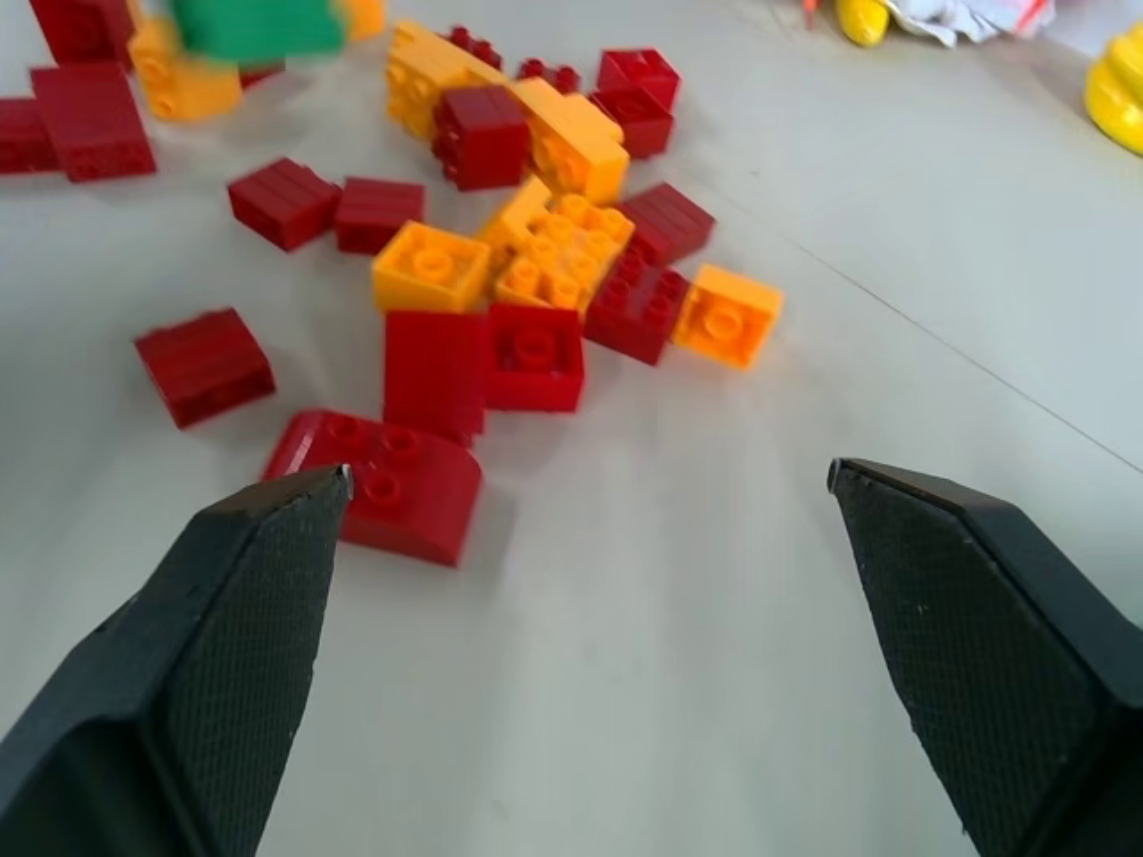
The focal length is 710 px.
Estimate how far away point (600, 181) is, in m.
0.295
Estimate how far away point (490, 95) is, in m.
0.298
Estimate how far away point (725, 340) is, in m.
0.264
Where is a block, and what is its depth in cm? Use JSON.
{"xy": [208, 366], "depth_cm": 21.0}
